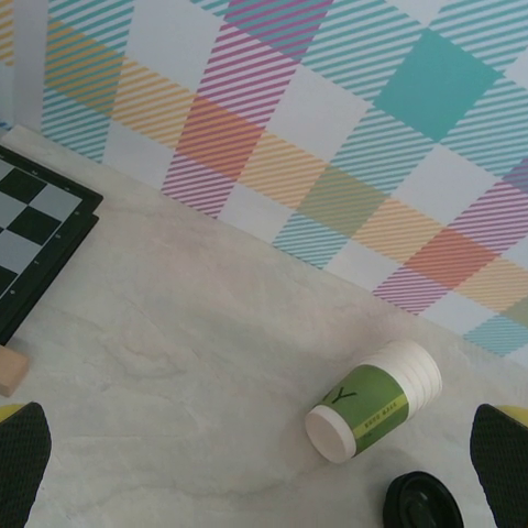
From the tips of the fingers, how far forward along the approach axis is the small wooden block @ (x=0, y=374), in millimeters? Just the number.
224
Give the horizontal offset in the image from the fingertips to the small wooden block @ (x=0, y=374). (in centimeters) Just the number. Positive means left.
22.2
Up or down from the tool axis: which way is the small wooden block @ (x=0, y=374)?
down
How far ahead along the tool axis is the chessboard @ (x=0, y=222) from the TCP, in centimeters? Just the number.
34.6
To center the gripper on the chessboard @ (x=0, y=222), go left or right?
left
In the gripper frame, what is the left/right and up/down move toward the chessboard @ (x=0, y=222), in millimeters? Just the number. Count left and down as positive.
262, 81
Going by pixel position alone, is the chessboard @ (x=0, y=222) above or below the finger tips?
above
